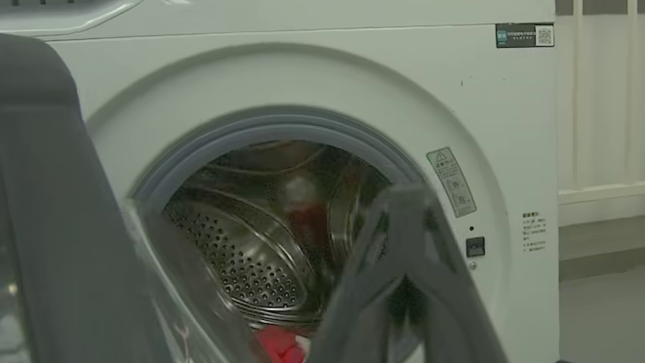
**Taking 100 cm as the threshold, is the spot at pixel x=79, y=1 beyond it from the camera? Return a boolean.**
False

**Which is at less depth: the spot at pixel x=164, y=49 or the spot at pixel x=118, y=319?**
The spot at pixel x=118, y=319.

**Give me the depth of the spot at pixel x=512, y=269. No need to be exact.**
51 cm.

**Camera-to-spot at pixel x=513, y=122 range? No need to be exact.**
47 cm.

